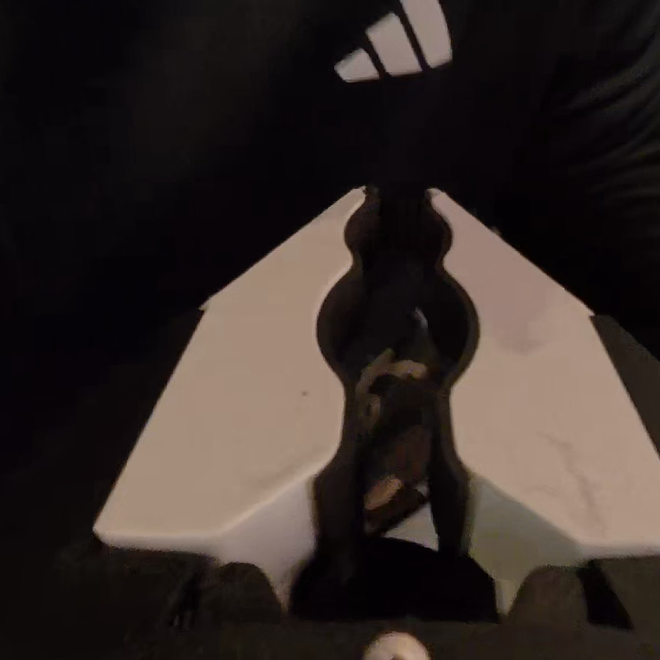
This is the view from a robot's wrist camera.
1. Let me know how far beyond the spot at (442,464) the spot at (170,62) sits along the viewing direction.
Approx. 3.8 centimeters
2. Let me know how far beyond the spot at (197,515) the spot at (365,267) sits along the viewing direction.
Approx. 5.4 centimeters
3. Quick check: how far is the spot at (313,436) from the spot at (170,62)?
Approx. 8.0 centimeters
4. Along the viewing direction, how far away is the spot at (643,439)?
Approx. 7.3 centimeters
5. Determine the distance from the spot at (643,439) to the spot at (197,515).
Approx. 5.4 centimeters
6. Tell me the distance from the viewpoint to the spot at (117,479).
Approx. 7.5 centimeters
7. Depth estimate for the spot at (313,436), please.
Approx. 7.7 centimeters
